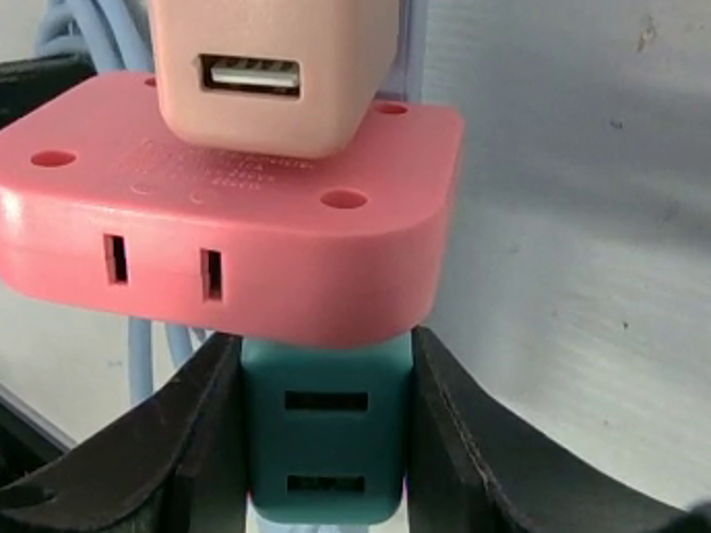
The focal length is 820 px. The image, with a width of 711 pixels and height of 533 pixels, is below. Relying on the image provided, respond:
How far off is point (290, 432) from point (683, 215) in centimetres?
11.3

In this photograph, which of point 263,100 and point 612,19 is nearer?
point 263,100

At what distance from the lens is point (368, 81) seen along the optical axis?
0.105 meters

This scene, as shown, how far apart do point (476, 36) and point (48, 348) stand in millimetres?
331

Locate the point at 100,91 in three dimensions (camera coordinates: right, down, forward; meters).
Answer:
(-0.042, -0.029, 0.131)

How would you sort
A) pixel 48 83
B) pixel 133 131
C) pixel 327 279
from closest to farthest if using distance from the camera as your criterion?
pixel 327 279
pixel 133 131
pixel 48 83

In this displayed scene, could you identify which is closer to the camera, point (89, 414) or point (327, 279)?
point (327, 279)

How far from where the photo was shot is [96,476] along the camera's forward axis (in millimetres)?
76

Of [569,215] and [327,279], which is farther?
[569,215]

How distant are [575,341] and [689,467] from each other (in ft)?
0.130

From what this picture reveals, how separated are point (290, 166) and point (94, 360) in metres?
0.323

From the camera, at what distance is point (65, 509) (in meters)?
0.034

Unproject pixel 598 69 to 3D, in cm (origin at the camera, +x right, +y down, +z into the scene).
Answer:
(5.1, -4.2, 17.1)

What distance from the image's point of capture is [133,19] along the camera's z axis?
25.8 centimetres

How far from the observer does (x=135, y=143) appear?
4.45 inches

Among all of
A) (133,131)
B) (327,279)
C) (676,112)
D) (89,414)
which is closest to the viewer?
(327,279)

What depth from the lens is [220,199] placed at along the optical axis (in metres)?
0.099

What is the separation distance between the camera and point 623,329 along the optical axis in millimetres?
193

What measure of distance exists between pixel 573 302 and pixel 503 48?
0.063m

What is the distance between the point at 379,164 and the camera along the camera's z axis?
0.364ft

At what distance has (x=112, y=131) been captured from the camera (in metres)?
0.117

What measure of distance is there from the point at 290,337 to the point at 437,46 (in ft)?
0.380

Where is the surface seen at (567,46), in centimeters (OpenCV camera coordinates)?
(4.5, -4.7, 17.3)
